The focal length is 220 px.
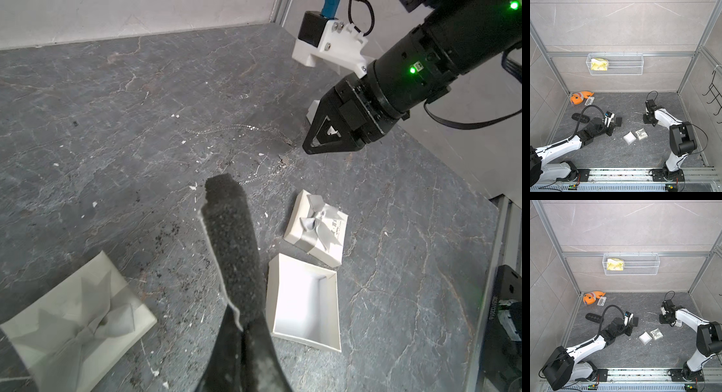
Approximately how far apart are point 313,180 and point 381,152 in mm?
204

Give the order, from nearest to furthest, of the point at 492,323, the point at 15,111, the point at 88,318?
the point at 88,318, the point at 15,111, the point at 492,323

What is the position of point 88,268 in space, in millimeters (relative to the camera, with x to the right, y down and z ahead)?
(-147, 57, 177)

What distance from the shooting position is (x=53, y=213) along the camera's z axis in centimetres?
21.8

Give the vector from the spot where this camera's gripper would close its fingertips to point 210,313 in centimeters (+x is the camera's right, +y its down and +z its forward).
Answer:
(-4.6, 6.6, 12.9)

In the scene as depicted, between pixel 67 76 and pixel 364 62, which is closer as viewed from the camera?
pixel 364 62

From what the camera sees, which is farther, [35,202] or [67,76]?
[67,76]

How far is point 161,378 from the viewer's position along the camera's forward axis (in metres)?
0.19

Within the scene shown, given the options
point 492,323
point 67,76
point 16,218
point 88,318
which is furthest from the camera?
point 492,323

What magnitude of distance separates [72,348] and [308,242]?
0.791 ft

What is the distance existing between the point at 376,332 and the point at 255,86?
1.406 feet

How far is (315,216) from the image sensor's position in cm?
30.1

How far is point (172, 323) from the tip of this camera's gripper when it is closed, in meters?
0.15

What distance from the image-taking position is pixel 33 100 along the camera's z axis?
26.9cm

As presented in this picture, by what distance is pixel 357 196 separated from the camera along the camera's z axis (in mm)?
385

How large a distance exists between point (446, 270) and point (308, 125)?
0.32m

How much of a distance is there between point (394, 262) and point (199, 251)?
28.0cm

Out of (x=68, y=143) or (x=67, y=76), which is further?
(x=67, y=76)

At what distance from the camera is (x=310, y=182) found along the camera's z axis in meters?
0.36

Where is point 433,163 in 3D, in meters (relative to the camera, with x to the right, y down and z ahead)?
(0.381, -0.069, 0.517)

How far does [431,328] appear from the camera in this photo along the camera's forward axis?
305mm

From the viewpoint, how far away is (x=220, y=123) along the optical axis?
36.3 cm

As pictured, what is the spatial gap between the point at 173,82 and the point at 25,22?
23.4 cm

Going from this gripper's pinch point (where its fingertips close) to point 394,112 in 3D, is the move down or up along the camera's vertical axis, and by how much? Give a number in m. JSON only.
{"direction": "up", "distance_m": 0.124}

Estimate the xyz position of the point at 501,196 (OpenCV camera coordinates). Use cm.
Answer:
(53.6, 0.1, 53.6)

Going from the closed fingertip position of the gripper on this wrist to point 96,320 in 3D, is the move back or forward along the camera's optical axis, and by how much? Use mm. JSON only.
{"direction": "forward", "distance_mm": 63}

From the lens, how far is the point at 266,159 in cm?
35.7
